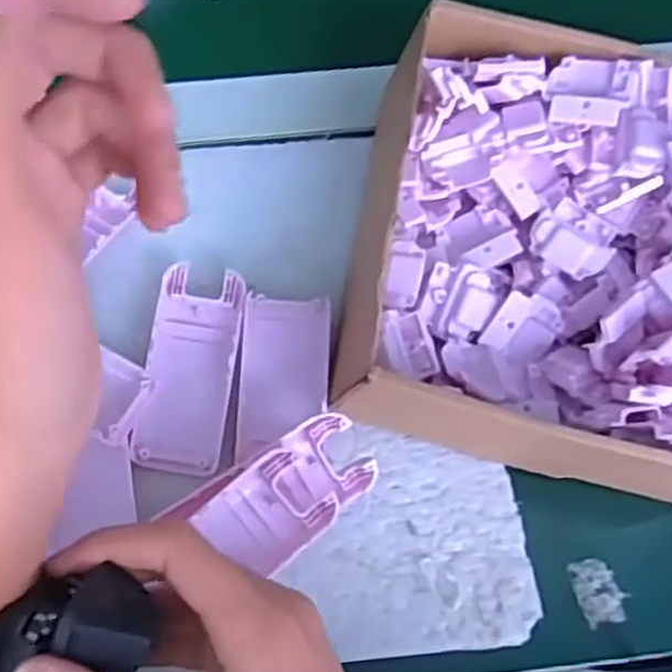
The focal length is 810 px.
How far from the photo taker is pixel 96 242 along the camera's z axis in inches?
15.36

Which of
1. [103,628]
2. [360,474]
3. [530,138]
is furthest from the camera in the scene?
[530,138]

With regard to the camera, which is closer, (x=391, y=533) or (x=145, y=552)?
(x=145, y=552)

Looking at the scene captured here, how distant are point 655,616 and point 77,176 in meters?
0.35

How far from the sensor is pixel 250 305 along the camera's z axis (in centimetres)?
40.9

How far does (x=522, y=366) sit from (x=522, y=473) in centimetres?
5.5

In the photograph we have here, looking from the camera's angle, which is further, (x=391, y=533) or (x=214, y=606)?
(x=391, y=533)

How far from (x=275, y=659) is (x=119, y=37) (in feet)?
0.60

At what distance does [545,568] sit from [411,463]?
0.264 ft

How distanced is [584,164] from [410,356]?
0.430 ft

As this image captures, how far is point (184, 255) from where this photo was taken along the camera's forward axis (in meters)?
0.43

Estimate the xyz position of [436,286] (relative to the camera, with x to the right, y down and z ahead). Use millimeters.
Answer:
(46, -23, 418)

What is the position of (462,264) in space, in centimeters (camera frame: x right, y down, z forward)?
(5.8, -3.3, 42.1)

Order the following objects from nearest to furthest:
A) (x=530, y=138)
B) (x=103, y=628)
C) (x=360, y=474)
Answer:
1. (x=103, y=628)
2. (x=360, y=474)
3. (x=530, y=138)

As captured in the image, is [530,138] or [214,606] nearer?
[214,606]

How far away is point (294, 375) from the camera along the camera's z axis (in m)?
0.41

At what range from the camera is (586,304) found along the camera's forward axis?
1.400 feet

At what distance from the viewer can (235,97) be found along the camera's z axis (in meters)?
0.47

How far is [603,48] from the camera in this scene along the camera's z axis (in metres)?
0.44

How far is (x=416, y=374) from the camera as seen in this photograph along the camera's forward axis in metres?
0.39

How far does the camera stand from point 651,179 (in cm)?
42.5

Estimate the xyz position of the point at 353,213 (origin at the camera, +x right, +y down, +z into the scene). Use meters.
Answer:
(0.006, -0.065, 0.456)

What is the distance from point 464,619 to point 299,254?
0.20 metres
